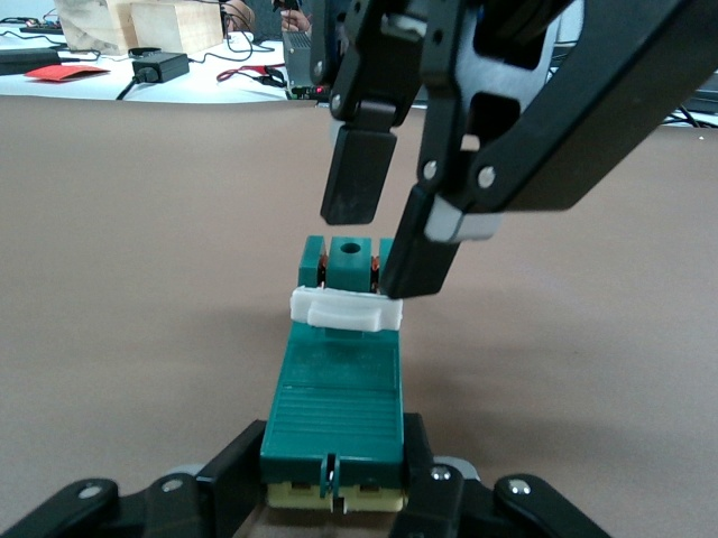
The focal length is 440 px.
Question: Where is the white lever at column 346, row 311 left-right relative to the gripper fingers, and how far? (in millimeters)
Answer: 5 millimetres to the right.

Question: In the end effector's frame, what displacement reaches the load switch at column 338, row 392? (in millimeters)
Answer: 3 millimetres to the right, 26 millimetres up, 22 millimetres back.

Question: How far above or below the gripper's pointing line does the white lever at column 346, row 311 sit in the in-hand camera? (in millimeters)
Answer: 52 millimetres up.

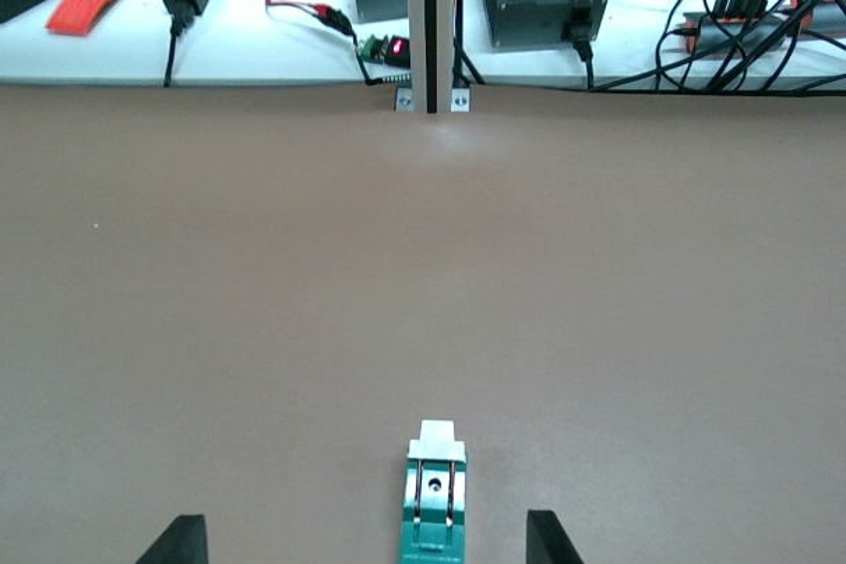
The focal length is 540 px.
Question: Where is the switch at column 432, row 552 left-right relative to the gripper fingers, and how far? (in millimeters)
Answer: 28 millimetres to the right.

Question: How far above or below the gripper's pointing line does the switch at column 432, row 552 sit in the in-hand camera? (in millimeters)
Answer: 104 millimetres down.

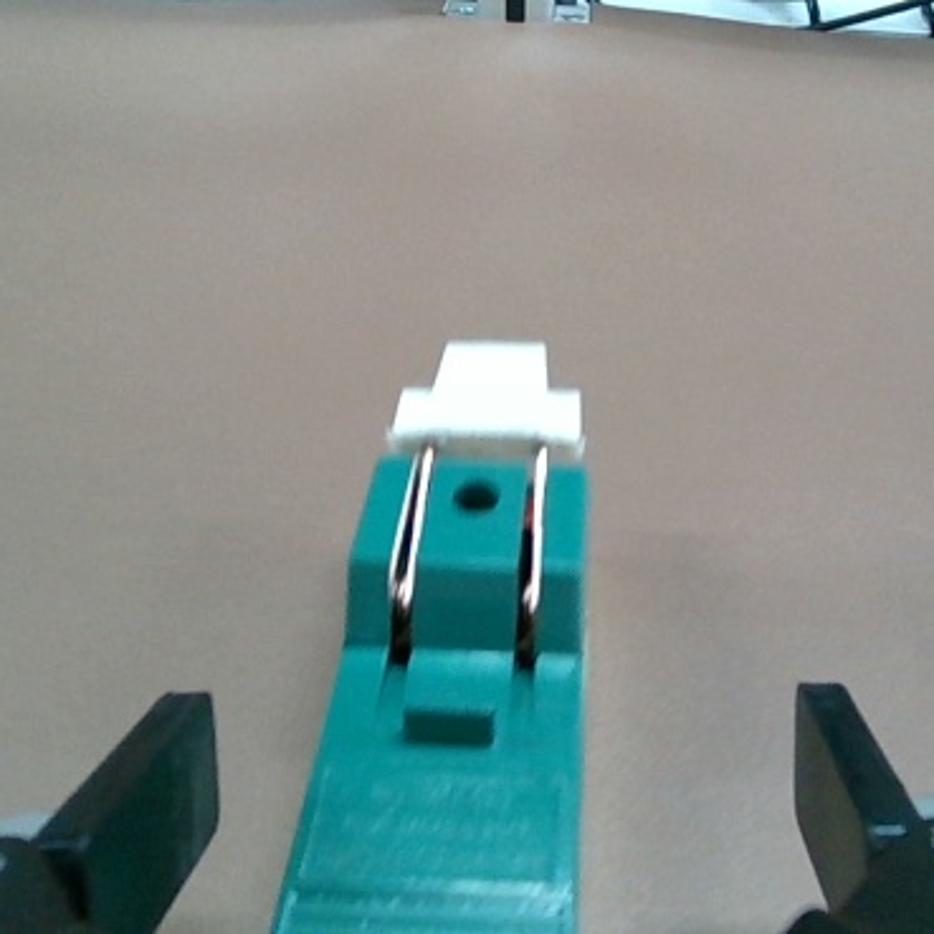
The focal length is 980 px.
Question: Where is the switch at column 451, row 720 left-right relative to the gripper fingers, and how far? (in millimeters)
Answer: 8 millimetres to the left.

